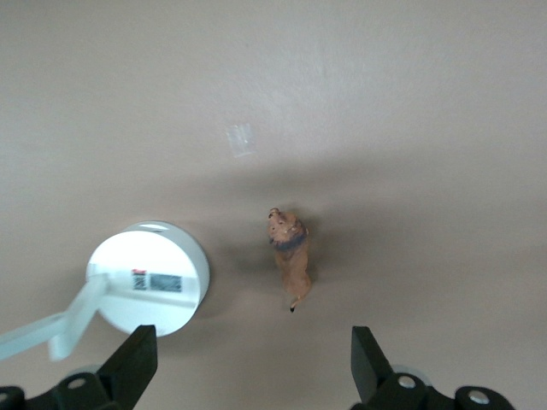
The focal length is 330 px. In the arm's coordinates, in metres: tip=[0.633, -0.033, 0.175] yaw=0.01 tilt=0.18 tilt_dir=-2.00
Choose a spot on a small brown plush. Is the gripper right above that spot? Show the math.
Small brown plush: pixel (287, 232)
Spot straight below the gripper: (274, 247)
Offset right in the picture ~ 0.011 m
Offset up in the picture ~ 0.014 m
Picture right, in the arm's axes = (cos(yaw), sin(yaw)) = (cos(0.01), sin(0.01)) = (1.000, 0.010)
Picture up, in the arm's axes = (-sin(yaw), cos(yaw)) = (-0.010, 1.000)
Move = offset right * picture right + offset up * picture up = 0.011 * (1.000, 0.010) + 0.014 * (-0.010, 1.000) = (0.011, 0.014) m
New position = tip + move = (0.633, -0.033) + (0.011, 0.014) = (0.644, -0.019) m
Distance to move = sqrt(0.011**2 + 0.014**2) = 0.018 m
Lined up (within 0.02 m)? 0.018 < 0.02, so yes
